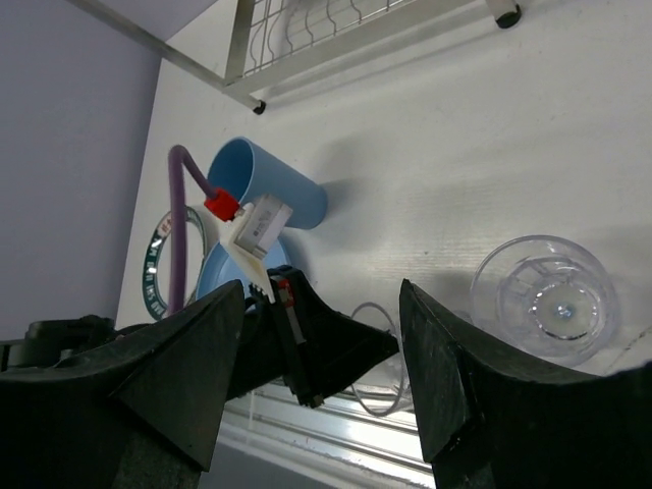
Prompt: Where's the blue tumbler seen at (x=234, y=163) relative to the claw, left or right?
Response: left

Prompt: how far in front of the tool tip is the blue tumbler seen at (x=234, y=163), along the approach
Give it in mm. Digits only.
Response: 282

